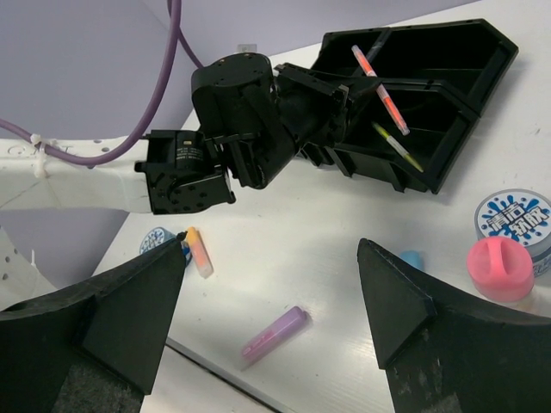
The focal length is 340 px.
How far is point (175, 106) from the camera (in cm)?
97.4
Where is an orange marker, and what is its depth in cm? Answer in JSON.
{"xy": [194, 240], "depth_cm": 62.4}
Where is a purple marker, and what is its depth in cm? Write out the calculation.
Position in the image: (294, 320)
Edge pixels: (243, 359), (305, 312)
Size in the image = sqrt((305 - 243)^2 + (359 - 312)^2) = 78 px
Physical size ≈ 10.4 cm
Distance = focal length * physical size / size in the image = 340 * 10.4 / 78 = 45.3 cm
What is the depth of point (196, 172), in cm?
30.2
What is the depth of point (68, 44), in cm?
75.9
